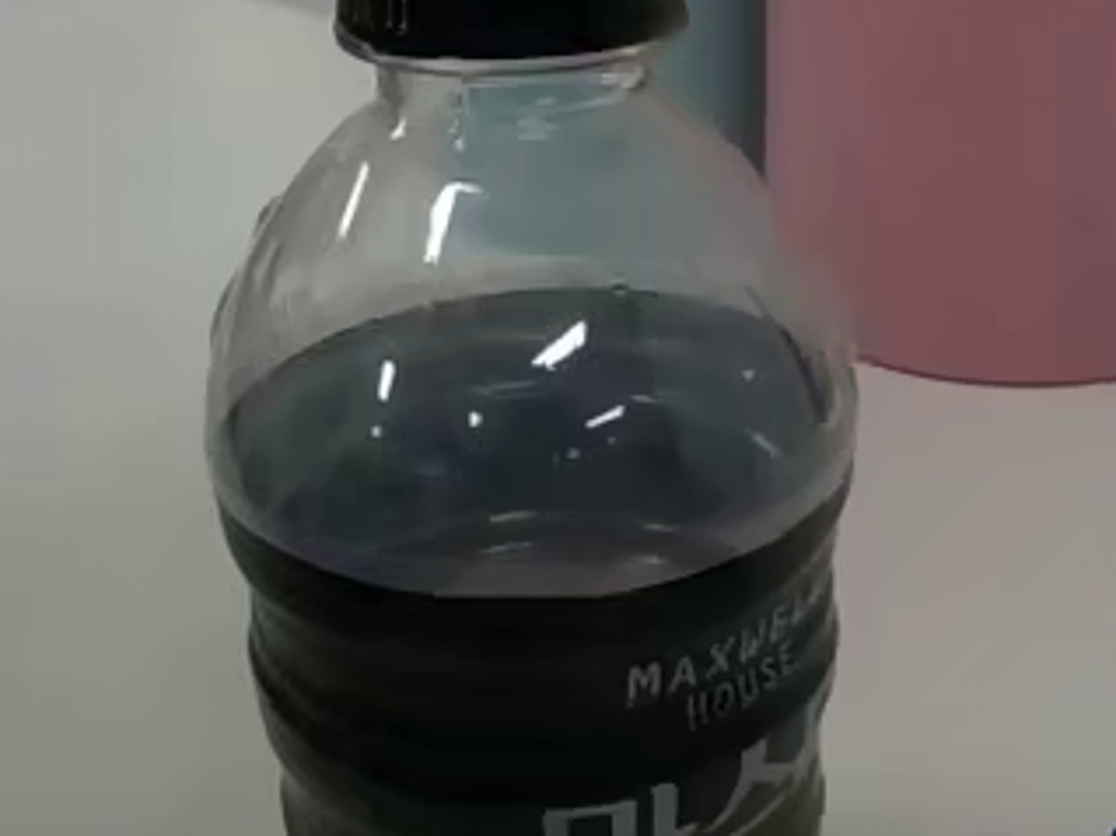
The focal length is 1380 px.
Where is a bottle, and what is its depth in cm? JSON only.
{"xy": [530, 466], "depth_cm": 12.2}
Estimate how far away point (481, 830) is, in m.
0.137
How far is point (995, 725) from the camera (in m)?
0.279
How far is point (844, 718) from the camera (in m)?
0.282
